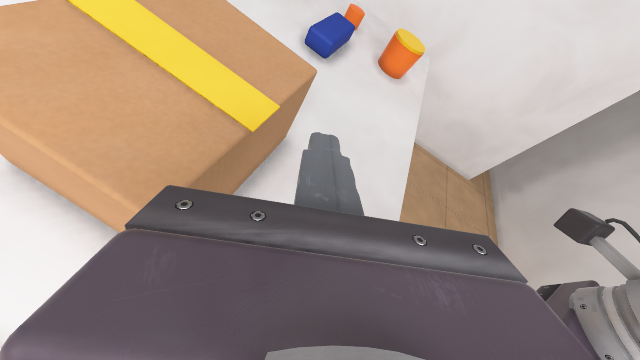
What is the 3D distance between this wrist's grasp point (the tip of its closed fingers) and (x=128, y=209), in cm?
16.2

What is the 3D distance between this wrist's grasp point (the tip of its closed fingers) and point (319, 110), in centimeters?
46.1

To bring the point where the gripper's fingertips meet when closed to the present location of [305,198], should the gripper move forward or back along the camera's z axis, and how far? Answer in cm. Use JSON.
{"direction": "back", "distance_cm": 8.5}

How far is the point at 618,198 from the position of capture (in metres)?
1.410

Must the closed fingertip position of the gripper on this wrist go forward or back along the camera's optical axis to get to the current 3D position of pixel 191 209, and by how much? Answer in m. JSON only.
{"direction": "back", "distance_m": 0.119}

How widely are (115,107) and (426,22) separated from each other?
180.9 cm

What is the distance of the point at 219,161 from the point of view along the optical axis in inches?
9.48

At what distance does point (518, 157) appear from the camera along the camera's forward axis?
223.3 centimetres

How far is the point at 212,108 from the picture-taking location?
0.258 metres

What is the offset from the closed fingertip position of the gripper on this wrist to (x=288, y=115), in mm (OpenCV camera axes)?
(-55, -84, 213)

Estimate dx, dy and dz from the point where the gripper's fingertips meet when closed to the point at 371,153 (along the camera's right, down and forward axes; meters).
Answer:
(0.135, -0.045, 0.438)

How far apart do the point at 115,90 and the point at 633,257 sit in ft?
7.010

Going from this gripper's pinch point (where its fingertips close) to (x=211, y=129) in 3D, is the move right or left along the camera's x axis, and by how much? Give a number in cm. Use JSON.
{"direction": "left", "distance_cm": 11.5}

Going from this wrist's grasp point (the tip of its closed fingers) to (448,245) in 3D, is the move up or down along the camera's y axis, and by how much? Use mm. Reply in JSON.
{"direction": "down", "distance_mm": 46}

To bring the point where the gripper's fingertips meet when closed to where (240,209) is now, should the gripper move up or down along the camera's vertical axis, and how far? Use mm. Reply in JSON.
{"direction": "down", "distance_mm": 34}

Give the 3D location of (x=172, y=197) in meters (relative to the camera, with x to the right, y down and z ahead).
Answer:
(-0.043, 0.005, 0.068)

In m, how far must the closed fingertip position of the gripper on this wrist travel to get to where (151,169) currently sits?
0.148

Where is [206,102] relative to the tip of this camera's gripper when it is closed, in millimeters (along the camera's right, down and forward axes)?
(-127, -60, 75)

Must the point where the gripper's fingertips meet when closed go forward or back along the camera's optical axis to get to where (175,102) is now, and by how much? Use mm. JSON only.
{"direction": "forward", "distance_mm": 59}

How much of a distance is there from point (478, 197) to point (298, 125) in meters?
2.194
